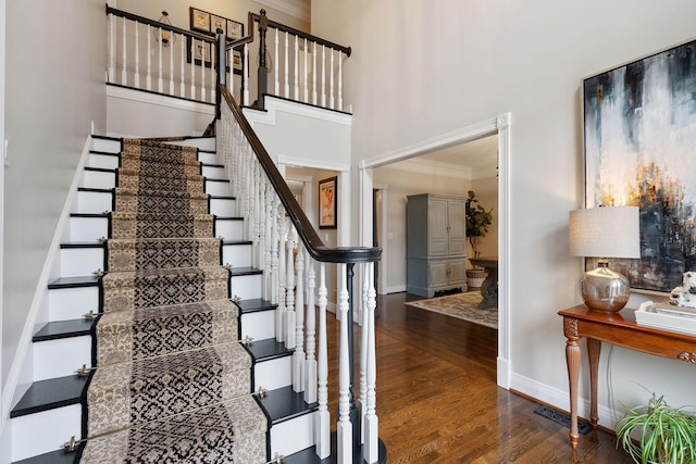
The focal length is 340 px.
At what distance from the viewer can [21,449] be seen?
1183 mm

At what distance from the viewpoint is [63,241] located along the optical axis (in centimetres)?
195

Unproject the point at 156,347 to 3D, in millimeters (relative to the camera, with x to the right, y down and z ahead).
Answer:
(-922, 553, 1611)

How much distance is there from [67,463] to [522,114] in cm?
310

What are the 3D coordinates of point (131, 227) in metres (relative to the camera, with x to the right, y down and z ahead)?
(-1.44, -0.03, 2.23)

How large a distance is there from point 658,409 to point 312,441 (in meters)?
1.70

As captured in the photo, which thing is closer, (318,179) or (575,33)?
(575,33)

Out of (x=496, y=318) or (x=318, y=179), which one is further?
(x=318, y=179)

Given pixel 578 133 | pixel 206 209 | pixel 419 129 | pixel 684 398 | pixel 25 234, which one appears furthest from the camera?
pixel 419 129

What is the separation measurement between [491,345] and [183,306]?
3007 millimetres

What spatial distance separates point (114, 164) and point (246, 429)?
8.12 ft

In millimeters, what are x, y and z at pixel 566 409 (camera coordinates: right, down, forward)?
(1439, 1170, 2215)

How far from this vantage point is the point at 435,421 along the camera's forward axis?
211 cm

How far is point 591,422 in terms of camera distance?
2.07 metres

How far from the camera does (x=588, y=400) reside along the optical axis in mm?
2123

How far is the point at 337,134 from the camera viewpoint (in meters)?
4.33

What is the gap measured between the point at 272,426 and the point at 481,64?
9.64ft

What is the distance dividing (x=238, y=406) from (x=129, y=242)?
1229 millimetres

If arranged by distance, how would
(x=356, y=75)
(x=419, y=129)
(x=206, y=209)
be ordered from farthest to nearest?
(x=356, y=75) → (x=419, y=129) → (x=206, y=209)

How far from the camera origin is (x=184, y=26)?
4977 mm

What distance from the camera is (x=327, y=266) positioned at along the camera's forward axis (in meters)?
5.39

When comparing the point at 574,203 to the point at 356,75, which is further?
the point at 356,75

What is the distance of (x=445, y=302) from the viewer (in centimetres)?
555
